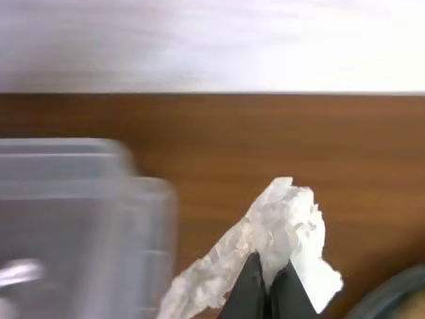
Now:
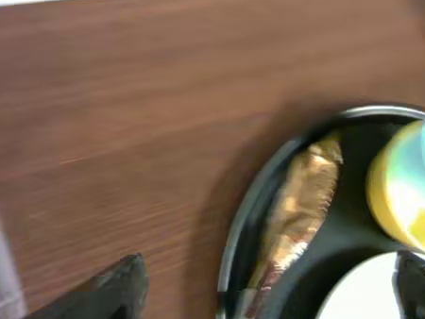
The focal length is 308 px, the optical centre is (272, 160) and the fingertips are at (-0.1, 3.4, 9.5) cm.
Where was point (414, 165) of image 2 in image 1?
out of view
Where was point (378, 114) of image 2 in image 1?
out of view
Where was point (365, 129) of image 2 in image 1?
out of view
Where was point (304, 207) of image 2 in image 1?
out of view
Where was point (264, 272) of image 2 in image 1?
out of view
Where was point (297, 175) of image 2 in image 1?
[423, 308]
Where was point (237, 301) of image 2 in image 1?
out of view
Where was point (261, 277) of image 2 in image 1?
out of view
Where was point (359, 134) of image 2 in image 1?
out of view
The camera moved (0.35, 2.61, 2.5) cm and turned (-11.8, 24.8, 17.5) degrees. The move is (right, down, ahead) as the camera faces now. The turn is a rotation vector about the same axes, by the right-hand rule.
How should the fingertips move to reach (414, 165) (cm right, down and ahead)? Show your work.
In image 1: out of view, so can't triangulate
Depth by eye ≈ 22.5 cm
Right of the camera = (x - centre x) · depth / focal length = (414 - 272) · 22.5 / 308 = 10.4 cm
Down from the camera = (y - centre y) · depth / focal length = (165 - 160) · 22.5 / 308 = 0.4 cm
Offset = (right, down, depth) - fingertips = (10.4, 0.4, 22.5) - (-0.1, 3.4, 9.5) = (10.5, -3.0, 13.0) cm
Between the fingers? no
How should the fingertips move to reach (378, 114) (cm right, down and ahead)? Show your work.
In image 1: out of view, so can't triangulate
Depth by eye ≈ 30.2 cm
Right of the camera = (x - centre x) · depth / focal length = (378 - 272) · 30.2 / 308 = 10.4 cm
Down from the camera = (y - centre y) · depth / focal length = (114 - 160) · 30.2 / 308 = -4.5 cm
Offset = (right, down, depth) - fingertips = (10.4, -4.5, 30.2) - (-0.1, 3.4, 9.5) = (10.5, -7.9, 20.7) cm
Between the fingers? no
